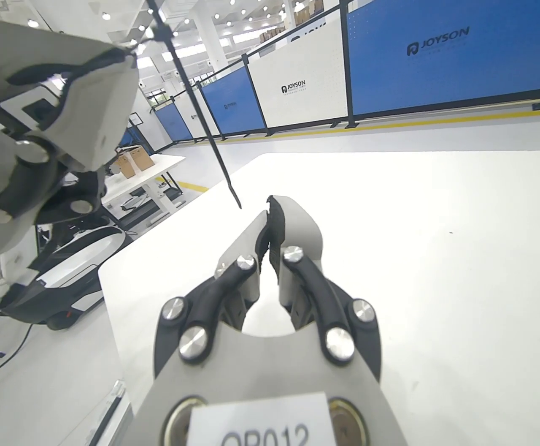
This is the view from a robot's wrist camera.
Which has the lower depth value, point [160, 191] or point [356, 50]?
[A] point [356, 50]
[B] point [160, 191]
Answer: B
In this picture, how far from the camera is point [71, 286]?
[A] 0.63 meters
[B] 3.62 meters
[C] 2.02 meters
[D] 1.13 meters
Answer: D
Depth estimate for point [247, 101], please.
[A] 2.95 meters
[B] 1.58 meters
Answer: A
